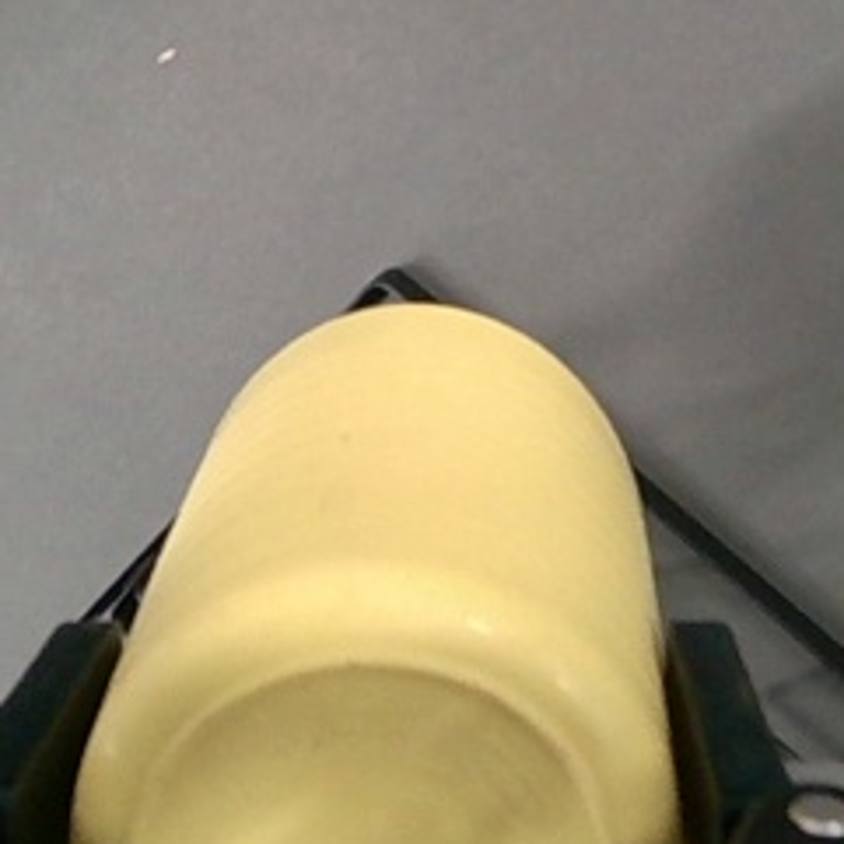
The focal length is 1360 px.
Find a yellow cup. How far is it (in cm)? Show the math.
Pixel: (379, 800)
Edge pixels: (113, 682), (660, 682)
Apparent size = 660 - 113 = 547 px
Real size ≈ 5.4 cm
Distance = focal length · real size / apparent size = 1360 · 5.4 / 547 = 13.4 cm
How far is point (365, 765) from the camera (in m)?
0.127
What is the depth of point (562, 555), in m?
0.143
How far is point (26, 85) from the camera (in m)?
0.353
